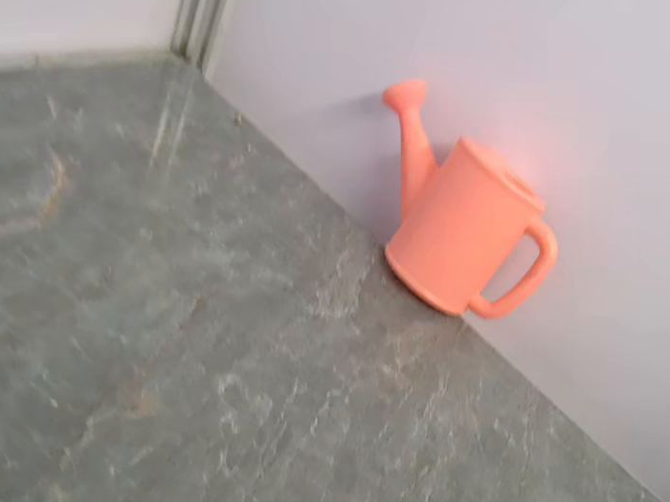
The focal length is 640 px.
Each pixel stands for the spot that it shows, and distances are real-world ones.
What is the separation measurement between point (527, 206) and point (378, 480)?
26.2 centimetres

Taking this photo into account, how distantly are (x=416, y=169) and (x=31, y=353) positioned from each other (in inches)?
14.21

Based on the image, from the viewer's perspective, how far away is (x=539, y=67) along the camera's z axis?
57.7 cm

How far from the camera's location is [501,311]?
22.67 inches

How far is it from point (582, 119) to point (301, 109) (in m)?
0.287

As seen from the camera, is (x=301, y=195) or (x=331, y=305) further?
(x=301, y=195)

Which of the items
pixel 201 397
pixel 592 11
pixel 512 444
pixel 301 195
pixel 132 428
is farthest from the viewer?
pixel 301 195

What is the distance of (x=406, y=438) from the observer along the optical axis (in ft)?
1.470

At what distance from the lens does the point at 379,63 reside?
656 millimetres

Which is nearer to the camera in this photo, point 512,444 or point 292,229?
point 512,444

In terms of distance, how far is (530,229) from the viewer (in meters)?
0.560

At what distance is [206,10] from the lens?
736mm

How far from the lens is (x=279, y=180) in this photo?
62.8 cm

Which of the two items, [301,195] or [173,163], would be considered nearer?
[173,163]

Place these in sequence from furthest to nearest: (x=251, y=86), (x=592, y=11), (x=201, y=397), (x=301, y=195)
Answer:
(x=251, y=86), (x=301, y=195), (x=592, y=11), (x=201, y=397)

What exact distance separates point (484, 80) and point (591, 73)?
92 mm

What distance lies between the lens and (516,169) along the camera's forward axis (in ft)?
1.975

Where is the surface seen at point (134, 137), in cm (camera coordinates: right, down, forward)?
(-16.5, -8.3, 57.3)

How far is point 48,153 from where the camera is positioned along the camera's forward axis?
0.511m

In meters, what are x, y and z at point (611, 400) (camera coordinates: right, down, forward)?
(0.267, 0.135, 0.593)

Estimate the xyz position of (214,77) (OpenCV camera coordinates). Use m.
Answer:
(-0.129, -0.171, 0.763)

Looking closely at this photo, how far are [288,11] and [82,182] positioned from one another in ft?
0.973

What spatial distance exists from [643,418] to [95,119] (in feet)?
1.797
